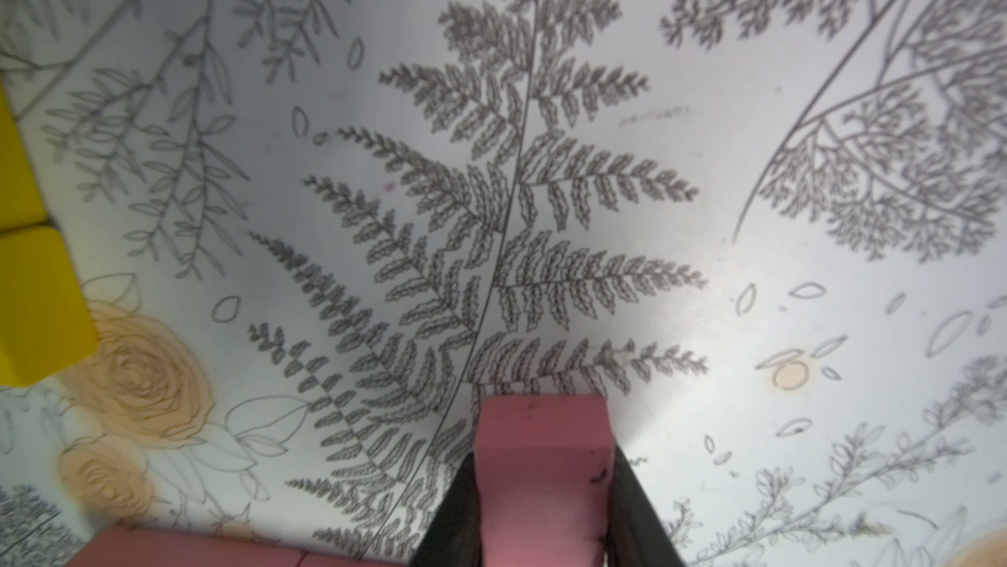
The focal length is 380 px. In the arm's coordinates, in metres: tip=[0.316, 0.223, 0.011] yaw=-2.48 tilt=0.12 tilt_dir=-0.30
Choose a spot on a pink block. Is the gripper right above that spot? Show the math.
Pink block: at (544, 440)
Where the gripper would land: (542, 472)
Gap right in the picture ~ 0.001 m
Gap up in the picture ~ 0.022 m
Picture right, in the arm's axes = (cos(yaw), sin(yaw)) = (cos(-2.48), sin(-2.48)) = (-0.789, -0.614)
Picture up, in the arm's axes = (-sin(yaw), cos(yaw)) = (0.614, -0.789)
Move = gap right * picture right + gap up * picture up = 0.001 * (-0.789, -0.614) + 0.022 * (0.614, -0.789) = (0.013, -0.018) m
New position = tip + move = (0.316, 0.223) + (0.013, -0.018) = (0.329, 0.205) m
Length of the move = sqrt(0.013**2 + (-0.018)**2) = 0.022 m
Lined up (within 0.02 m)? 0.022 >= 0.02, so no
